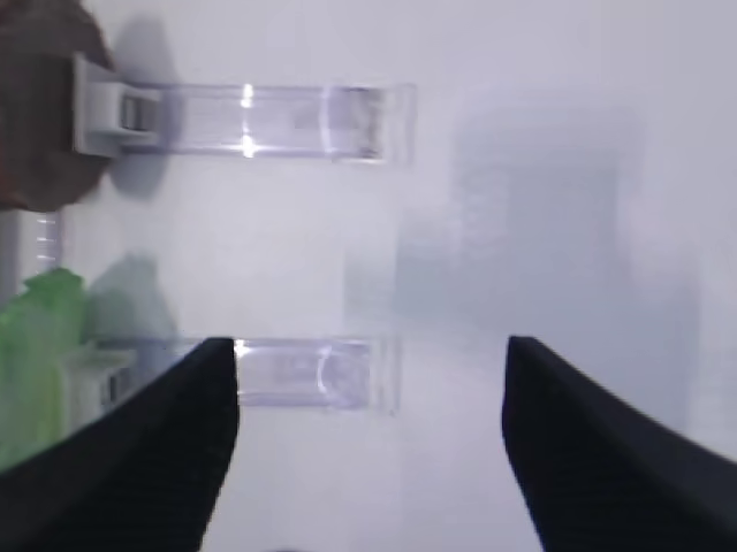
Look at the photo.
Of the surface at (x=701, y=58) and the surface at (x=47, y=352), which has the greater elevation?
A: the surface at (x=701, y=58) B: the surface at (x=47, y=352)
B
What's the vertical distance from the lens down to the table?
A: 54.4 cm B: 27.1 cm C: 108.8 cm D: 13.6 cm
B
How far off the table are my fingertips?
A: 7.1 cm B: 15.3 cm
B
